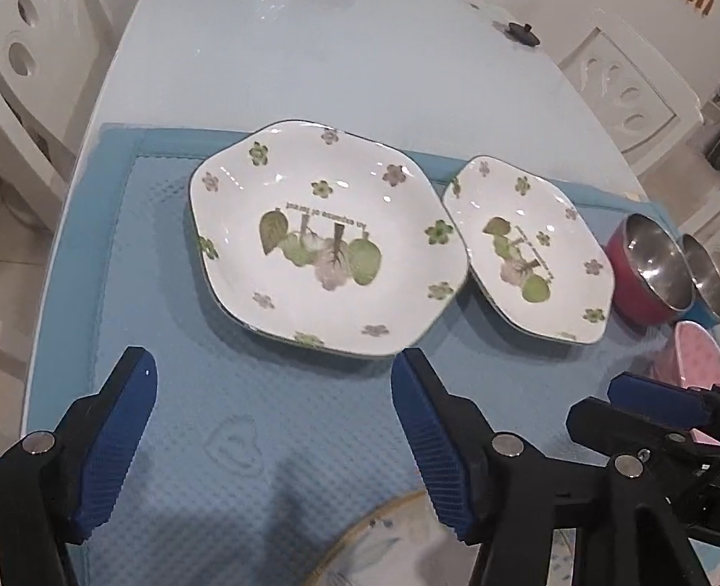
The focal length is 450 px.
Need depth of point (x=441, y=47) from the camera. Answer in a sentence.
The depth is 597 mm.
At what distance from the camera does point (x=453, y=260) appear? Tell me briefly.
306 mm or so.
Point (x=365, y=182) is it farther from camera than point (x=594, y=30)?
No
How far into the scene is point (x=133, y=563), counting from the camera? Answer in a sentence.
It's about 174 mm away.
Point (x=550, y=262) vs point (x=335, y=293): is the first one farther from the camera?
Yes
